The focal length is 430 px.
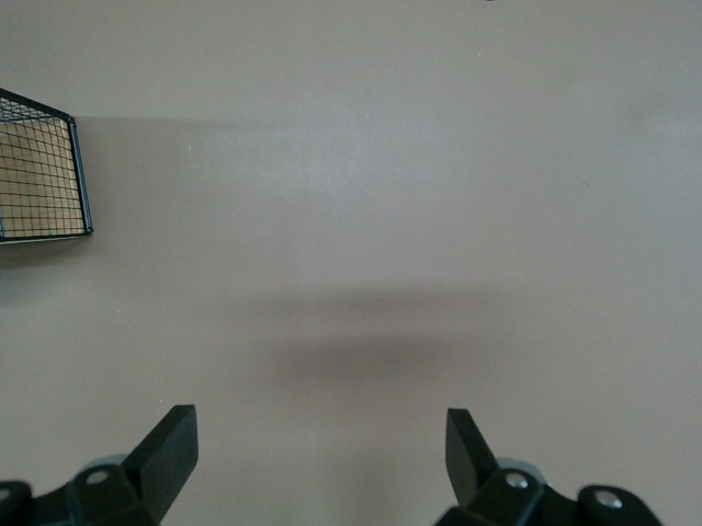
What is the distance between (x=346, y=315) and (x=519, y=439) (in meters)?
0.31

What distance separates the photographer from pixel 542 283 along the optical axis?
0.58 meters

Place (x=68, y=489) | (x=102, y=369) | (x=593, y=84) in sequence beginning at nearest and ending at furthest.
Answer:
(x=68, y=489) → (x=593, y=84) → (x=102, y=369)

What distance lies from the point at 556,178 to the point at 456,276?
18.6 cm

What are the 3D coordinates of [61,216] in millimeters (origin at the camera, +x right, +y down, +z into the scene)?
(-385, -64, 554)

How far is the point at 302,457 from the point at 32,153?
0.55 metres

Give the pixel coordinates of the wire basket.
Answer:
(44, 176)

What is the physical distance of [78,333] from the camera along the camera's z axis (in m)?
0.59

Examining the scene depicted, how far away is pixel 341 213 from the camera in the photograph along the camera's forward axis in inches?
22.36

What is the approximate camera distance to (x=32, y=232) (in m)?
0.55

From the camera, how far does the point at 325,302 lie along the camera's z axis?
58.2 centimetres

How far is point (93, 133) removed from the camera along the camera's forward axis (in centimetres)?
55.5

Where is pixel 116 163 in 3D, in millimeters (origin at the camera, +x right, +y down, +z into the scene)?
(-315, -134, 561)

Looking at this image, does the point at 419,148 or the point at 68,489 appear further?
the point at 419,148

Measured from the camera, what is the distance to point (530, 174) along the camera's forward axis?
1.849 feet

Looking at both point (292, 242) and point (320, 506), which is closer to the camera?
point (292, 242)

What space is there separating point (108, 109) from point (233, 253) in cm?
24.9

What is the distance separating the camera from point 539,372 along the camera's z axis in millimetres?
596
